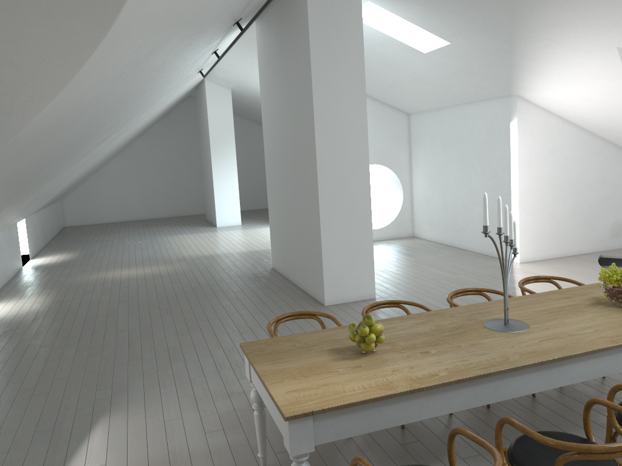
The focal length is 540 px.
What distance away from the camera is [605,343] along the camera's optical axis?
2.94 meters

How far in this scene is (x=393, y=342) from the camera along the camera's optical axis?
3144mm

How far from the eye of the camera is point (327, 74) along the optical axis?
652cm

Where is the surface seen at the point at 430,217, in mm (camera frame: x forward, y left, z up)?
(10912, -2431, -13)

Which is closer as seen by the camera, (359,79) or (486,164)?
(359,79)

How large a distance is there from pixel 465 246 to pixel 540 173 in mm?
2002

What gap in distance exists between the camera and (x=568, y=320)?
334cm

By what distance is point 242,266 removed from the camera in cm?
955

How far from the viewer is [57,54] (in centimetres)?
257

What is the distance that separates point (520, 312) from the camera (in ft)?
11.6

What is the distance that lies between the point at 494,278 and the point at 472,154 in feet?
8.72

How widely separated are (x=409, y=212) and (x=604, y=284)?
313 inches

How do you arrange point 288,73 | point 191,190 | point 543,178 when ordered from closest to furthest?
1. point 288,73
2. point 543,178
3. point 191,190

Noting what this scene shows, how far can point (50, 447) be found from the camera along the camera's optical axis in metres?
3.75

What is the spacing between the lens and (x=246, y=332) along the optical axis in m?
5.94

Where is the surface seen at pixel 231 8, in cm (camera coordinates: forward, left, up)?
(504, 75, 196)

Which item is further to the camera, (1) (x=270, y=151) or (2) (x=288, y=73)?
(1) (x=270, y=151)

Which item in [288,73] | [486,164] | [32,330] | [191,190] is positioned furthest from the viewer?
[191,190]

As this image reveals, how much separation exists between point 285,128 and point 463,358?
17.7 feet

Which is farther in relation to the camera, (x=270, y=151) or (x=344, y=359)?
(x=270, y=151)

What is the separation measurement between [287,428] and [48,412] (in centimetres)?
281

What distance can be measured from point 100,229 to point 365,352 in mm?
14950

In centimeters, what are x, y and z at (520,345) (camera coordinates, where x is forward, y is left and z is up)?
(298, -116, -71)
